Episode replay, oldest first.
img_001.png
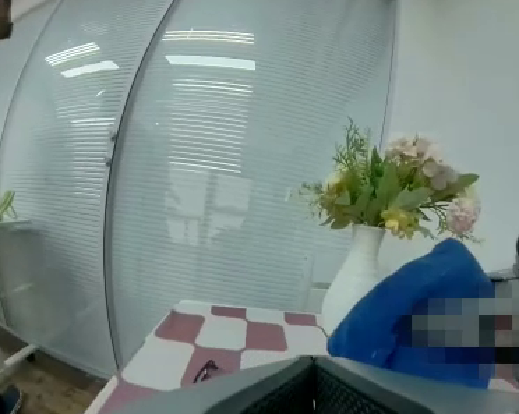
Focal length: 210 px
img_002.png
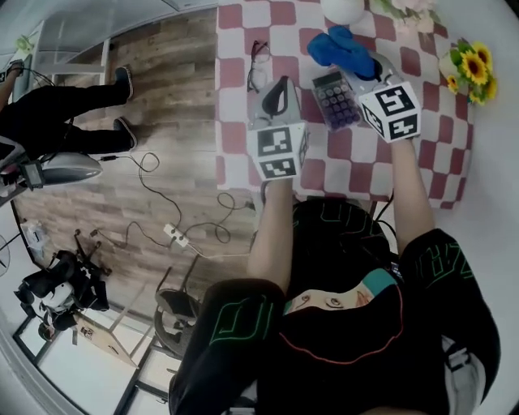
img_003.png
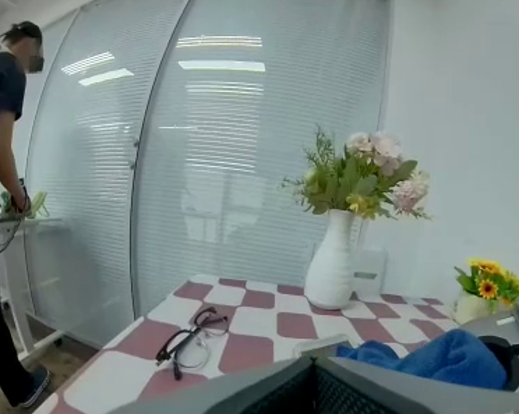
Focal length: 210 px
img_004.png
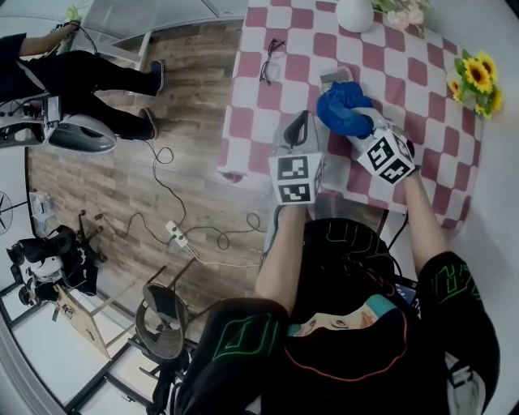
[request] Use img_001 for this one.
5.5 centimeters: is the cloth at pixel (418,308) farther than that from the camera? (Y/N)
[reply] Y
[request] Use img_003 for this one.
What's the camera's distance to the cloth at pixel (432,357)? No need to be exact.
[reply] ~7 centimeters
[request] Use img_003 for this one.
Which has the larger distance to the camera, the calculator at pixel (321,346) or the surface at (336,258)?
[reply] the surface at (336,258)
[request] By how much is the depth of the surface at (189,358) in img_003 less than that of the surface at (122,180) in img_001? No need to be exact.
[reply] 62 centimeters
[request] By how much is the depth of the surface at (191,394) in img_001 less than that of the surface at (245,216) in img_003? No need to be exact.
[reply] 83 centimeters
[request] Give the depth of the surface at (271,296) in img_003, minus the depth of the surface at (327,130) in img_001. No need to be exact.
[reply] -37 centimeters
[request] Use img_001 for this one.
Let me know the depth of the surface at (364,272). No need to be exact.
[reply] ~28 centimeters
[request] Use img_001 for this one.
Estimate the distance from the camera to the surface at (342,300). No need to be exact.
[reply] ~28 centimeters
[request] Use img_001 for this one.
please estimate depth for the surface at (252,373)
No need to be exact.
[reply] ~7 centimeters
